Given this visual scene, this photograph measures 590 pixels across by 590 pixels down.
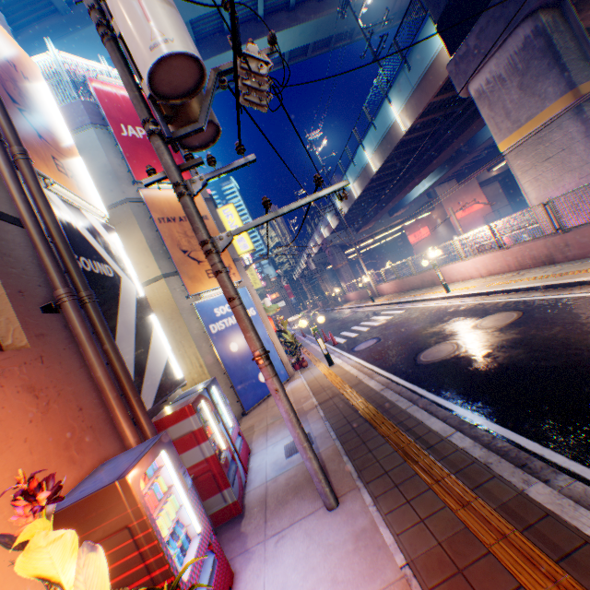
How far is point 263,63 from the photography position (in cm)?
423

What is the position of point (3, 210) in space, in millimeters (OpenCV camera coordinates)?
(-4153, -1201, 4199)

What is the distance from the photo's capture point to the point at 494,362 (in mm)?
6418

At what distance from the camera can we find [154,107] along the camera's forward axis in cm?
421

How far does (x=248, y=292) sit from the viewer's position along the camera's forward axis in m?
12.7

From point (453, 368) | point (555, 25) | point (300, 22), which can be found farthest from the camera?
point (300, 22)

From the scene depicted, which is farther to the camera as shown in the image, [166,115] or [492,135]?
[492,135]

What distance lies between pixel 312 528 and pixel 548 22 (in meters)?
15.2

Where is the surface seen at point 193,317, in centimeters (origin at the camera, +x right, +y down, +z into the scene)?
(-367, 81, 1063)

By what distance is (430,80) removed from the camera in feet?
48.5

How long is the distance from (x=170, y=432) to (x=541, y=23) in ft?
50.8

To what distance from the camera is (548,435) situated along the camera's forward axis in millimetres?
3922

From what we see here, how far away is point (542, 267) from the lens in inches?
432

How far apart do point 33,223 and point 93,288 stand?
135 cm

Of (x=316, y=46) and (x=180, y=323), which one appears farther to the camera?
(x=316, y=46)

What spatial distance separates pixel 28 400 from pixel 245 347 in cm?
842

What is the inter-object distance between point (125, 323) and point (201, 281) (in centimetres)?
557

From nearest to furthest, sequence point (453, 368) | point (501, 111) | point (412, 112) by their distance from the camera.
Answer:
1. point (453, 368)
2. point (501, 111)
3. point (412, 112)

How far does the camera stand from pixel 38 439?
10.2 feet

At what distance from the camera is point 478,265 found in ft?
46.2

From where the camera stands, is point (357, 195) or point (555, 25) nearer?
point (555, 25)

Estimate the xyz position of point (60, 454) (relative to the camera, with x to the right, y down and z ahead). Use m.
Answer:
(-2.60, 1.78, 3.28)

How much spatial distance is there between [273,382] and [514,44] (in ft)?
45.7
